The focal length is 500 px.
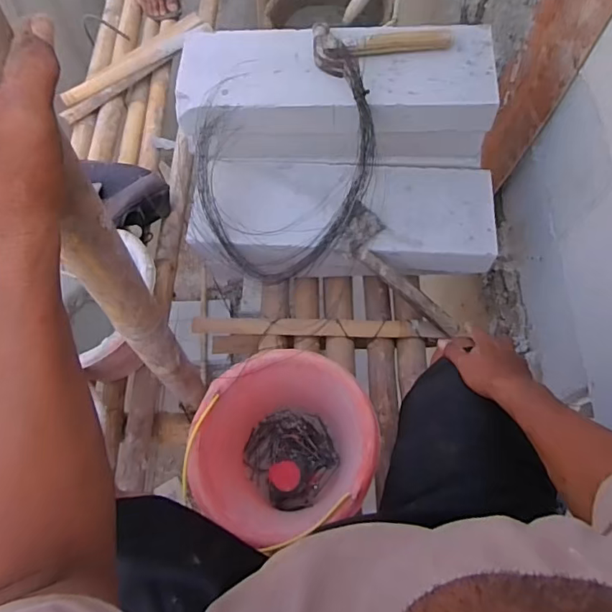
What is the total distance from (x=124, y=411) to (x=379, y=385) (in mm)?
524

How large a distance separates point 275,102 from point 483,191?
1.456 feet

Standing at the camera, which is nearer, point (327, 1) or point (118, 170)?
point (118, 170)

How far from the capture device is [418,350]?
102.8cm

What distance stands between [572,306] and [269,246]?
58.9cm

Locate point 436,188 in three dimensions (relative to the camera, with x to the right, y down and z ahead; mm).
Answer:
(264, -238, 1010)

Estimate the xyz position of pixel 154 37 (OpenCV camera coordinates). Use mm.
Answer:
(-446, -792, 1473)

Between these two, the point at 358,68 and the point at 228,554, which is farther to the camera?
the point at 358,68

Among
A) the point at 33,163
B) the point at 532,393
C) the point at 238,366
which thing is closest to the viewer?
the point at 33,163

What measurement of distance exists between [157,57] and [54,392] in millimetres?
1290

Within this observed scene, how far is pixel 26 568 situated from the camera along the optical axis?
0.312 meters

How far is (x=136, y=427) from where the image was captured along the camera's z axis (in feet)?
3.196

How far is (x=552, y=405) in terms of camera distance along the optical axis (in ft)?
1.926

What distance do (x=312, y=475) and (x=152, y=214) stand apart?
2.035 ft

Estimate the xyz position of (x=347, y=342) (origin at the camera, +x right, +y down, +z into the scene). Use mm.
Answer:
(88, 78, 1067)

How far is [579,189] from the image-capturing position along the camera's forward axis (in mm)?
918

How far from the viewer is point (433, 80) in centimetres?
92.0

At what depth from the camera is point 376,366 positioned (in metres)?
1.027

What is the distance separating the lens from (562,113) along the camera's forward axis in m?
0.975

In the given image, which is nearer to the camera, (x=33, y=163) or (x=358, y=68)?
(x=33, y=163)

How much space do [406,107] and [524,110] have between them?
0.395m

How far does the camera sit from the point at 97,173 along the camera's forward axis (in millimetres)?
1061

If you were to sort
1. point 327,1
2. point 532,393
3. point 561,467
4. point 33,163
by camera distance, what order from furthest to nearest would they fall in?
point 327,1, point 532,393, point 561,467, point 33,163
